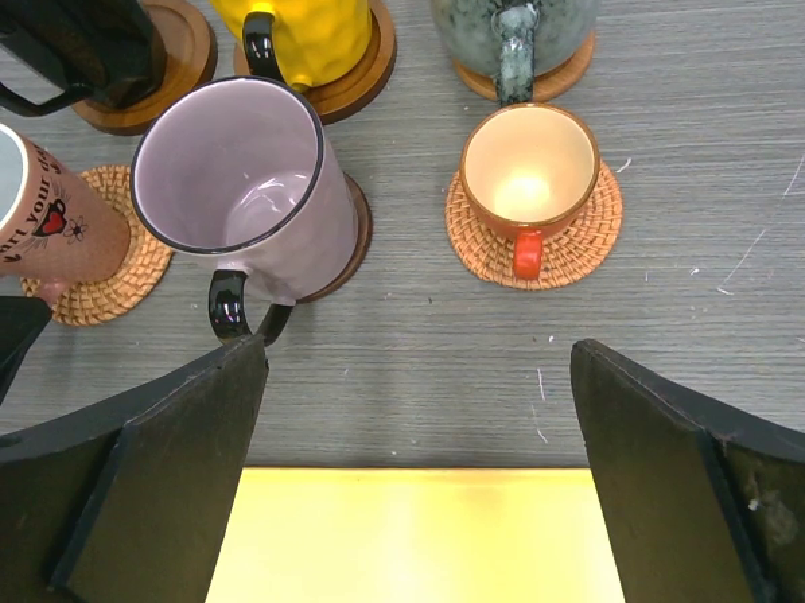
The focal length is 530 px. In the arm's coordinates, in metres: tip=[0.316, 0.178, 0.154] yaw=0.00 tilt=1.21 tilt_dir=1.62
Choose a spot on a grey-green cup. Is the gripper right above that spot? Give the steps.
Grey-green cup: at (513, 16)
Where the gripper would land: (455, 404)
Error right in the image ≈ 0.037 m
Error up in the image ≈ 0.169 m
Image right, in the arm's axes = (cos(yaw), sin(yaw)) = (cos(0.00), sin(0.00)) = (1.000, 0.000)
Image up, in the arm's axes = (-sin(yaw), cos(yaw)) = (0.000, 1.000)
Move = error right × image right + error up × image up = 0.037 × (1.000, 0.000) + 0.169 × (0.000, 1.000) = (0.037, 0.169) m
New position = tip + move = (0.316, 0.178) + (0.037, 0.169) = (0.353, 0.347) m
Distance to move = √(0.037² + 0.169²) = 0.173 m
Lined up (within 0.02 m)? 0.173 ≥ 0.02, so no
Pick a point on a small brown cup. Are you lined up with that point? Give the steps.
Small brown cup: at (531, 162)
Where the gripper would land: (455, 404)
Error right in the image ≈ 0.043 m
Error up in the image ≈ 0.106 m
Image right, in the arm's axes = (cos(yaw), sin(yaw)) = (cos(0.00), sin(0.00)) = (1.000, 0.000)
Image up, in the arm's axes = (-sin(yaw), cos(yaw)) = (0.000, 1.000)
Move = error right × image right + error up × image up = 0.043 × (1.000, 0.000) + 0.106 × (0.000, 1.000) = (0.043, 0.106) m
New position = tip + move = (0.316, 0.178) + (0.043, 0.106) = (0.359, 0.284) m
Distance to move = √(0.043² + 0.106²) = 0.114 m
Lined up (within 0.02 m)? 0.114 ≥ 0.02, so no
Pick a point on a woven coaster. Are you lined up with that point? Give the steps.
Woven coaster: at (88, 303)
Where the gripper would land: (455, 404)
Error right in the image ≈ -0.222 m
Error up in the image ≈ 0.062 m
Image right, in the arm's axes = (cos(yaw), sin(yaw)) = (cos(0.00), sin(0.00)) = (1.000, 0.000)
Image up, in the arm's axes = (-sin(yaw), cos(yaw)) = (0.000, 1.000)
Move = error right × image right + error up × image up = -0.222 × (1.000, 0.000) + 0.062 × (0.000, 1.000) = (-0.222, 0.062) m
New position = tip + move = (0.316, 0.178) + (-0.222, 0.062) = (0.094, 0.240) m
Distance to move = √((-0.222)² + 0.062²) = 0.230 m
Lined up (within 0.02 m)? 0.230 ≥ 0.02, so no
